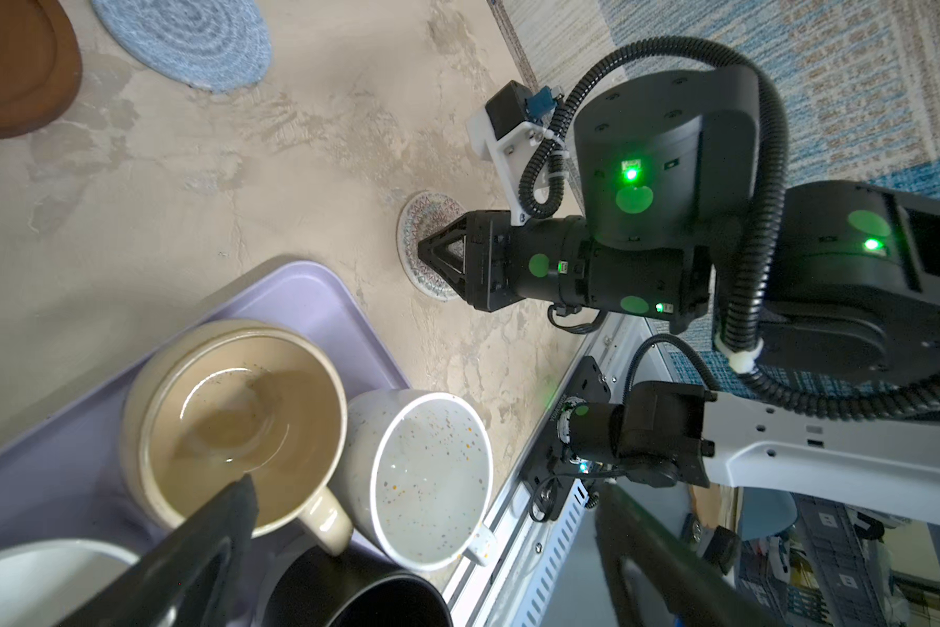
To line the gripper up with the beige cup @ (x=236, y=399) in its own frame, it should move 12 centimeters to the left and 7 centimeters down.
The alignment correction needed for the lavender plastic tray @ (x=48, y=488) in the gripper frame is 19 centimeters to the left and 7 centimeters down.
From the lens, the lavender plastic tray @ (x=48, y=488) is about 18 centimeters away.
